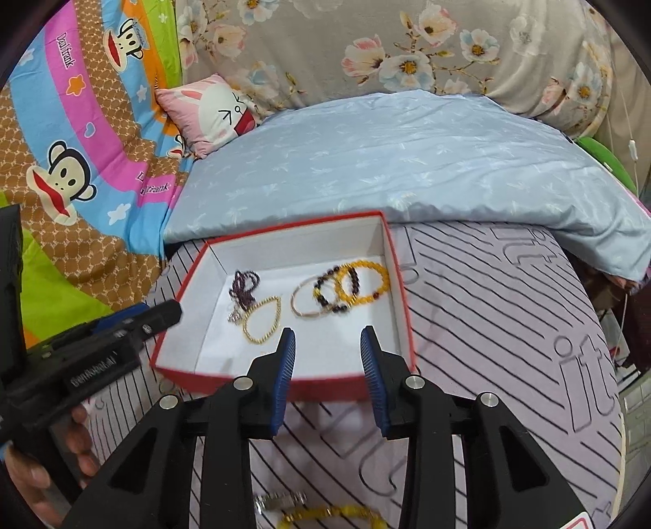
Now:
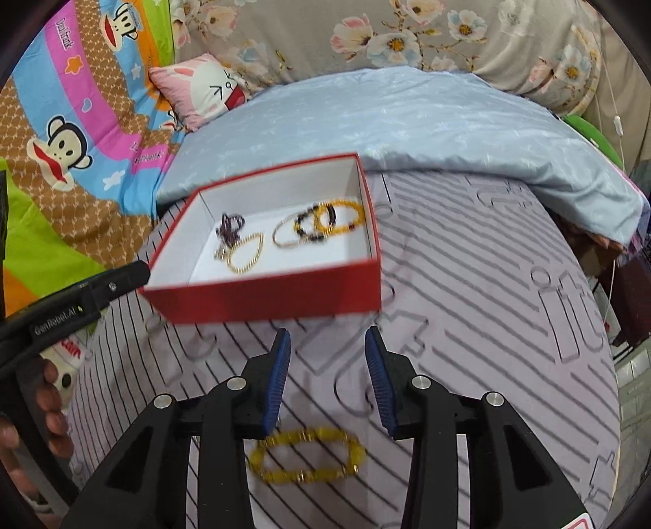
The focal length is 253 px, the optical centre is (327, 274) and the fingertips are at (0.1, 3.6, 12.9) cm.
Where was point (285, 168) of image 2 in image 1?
[304, 225]
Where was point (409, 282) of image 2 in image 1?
[436, 363]
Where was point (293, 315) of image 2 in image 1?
[318, 400]
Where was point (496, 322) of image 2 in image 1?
[517, 401]
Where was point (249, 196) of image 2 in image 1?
[264, 251]
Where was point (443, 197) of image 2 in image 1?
[469, 255]
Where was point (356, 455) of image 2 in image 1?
[378, 528]
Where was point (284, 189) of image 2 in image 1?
[302, 246]
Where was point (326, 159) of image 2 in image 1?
[348, 217]
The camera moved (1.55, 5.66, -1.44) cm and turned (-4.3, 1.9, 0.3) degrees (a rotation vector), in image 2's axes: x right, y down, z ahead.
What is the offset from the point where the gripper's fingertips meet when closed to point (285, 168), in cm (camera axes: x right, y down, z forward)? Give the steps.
In image 1: (304, 225)
Lens distortion: too large to triangulate
Estimated depth ≈ 29.8 cm
Right of the camera ≈ -5.3 cm
Down from the camera ≈ -13.4 cm
From the fingertips = (right, down, depth) − fingertips = (-5.3, -13.4, 29.8) − (0.1, 3.6, 12.9) = (-5.4, -17.0, 16.9) cm
Between the fingers? no
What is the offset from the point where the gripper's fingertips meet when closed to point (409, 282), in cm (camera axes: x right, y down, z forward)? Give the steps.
In image 1: (436, 363)
Lens distortion: too large to triangulate
Estimated depth ≈ 22.6 cm
Right of the camera ≈ 7.7 cm
Down from the camera ≈ 0.8 cm
From the fingertips = (right, down, depth) − fingertips = (7.7, 0.8, 22.6) − (0.1, 3.6, 12.9) = (7.6, -2.8, 9.7) cm
Between the fingers? no
